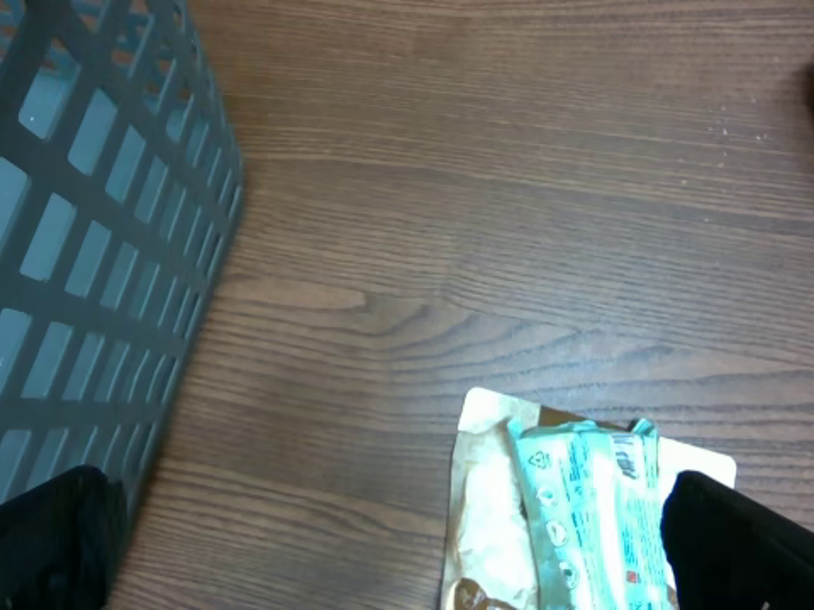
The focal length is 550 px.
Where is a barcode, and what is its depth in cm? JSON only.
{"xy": [626, 448], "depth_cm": 29.1}
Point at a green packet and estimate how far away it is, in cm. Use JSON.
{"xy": [585, 465], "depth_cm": 28.5}
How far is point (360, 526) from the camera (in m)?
0.321
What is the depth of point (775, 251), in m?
0.336
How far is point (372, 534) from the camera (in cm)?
31.9
